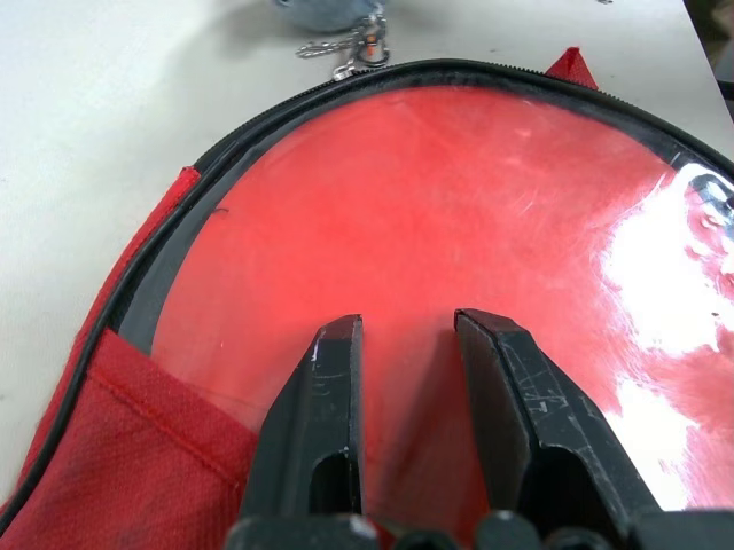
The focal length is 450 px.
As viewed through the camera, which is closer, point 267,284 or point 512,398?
point 512,398

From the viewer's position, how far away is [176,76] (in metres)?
0.164

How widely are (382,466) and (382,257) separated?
5.0 cm

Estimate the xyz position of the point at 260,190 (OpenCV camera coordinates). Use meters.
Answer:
(-0.029, -0.024, 0.124)

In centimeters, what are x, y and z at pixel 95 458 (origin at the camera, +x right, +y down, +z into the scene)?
(-5.2, 3.5, 8.6)

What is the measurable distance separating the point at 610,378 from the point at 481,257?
4.1 centimetres

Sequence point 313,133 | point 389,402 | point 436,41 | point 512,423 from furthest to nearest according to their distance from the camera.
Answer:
point 436,41 → point 313,133 → point 389,402 → point 512,423

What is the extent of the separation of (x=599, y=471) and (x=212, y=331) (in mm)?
81

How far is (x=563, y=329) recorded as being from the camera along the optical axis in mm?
108

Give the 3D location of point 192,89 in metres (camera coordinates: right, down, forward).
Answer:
(-0.062, -0.067, 0.160)

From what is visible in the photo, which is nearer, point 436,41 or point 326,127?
point 326,127

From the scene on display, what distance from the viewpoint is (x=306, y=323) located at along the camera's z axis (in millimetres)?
108

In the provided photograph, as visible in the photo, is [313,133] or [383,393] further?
[313,133]

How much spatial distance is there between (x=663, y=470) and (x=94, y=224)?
0.158 m

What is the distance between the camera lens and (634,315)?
0.110 metres

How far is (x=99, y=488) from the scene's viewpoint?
0.084 m

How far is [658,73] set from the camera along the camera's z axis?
170mm

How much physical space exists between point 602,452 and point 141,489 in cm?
7.9

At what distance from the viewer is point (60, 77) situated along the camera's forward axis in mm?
163

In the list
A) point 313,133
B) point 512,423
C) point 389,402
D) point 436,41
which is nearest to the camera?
point 512,423

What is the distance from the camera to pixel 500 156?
0.438 feet

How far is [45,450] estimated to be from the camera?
0.088 m

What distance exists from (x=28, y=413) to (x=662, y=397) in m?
0.142
